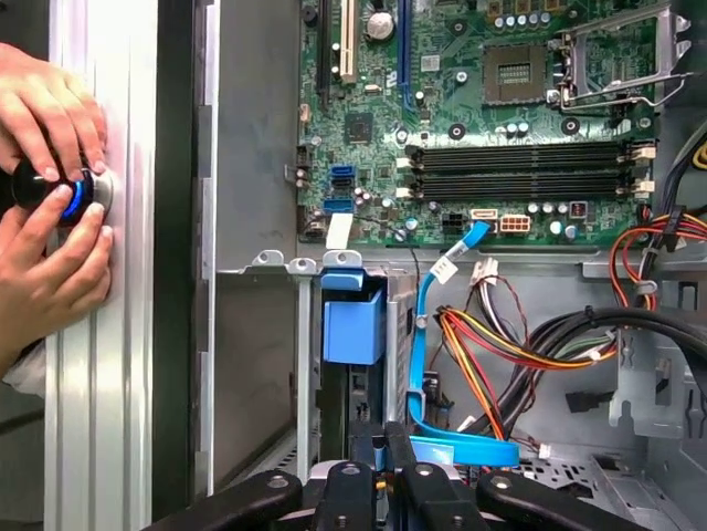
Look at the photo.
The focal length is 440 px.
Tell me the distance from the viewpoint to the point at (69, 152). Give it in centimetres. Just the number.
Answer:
37.0
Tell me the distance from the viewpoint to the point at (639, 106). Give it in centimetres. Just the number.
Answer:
28.0
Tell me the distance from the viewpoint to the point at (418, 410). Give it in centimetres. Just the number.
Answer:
24.4
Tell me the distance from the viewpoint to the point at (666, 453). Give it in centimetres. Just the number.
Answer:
25.9
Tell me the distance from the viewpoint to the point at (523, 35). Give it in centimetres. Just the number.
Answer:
29.9
